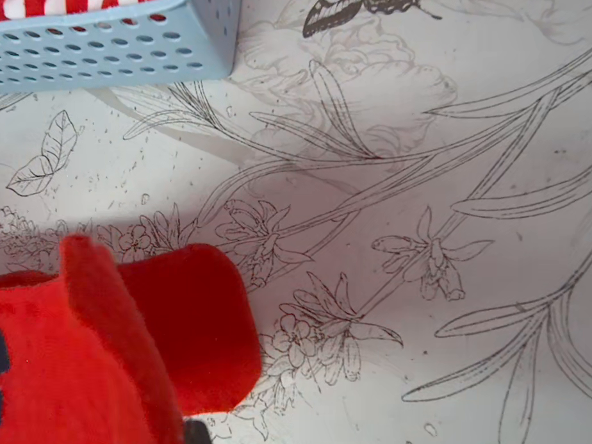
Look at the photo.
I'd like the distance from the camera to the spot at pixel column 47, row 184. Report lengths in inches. Somewhere near 10.1 inches.
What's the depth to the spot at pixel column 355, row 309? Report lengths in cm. Roughly 21.8 centimetres.
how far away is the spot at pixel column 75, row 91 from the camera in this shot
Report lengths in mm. 268 millimetres or so.
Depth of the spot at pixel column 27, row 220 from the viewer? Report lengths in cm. Roughly 25.5 centimetres from the viewpoint.
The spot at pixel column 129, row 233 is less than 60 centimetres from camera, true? Yes.
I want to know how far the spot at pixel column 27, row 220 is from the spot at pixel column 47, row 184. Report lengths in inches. Close to 1.0 inches.
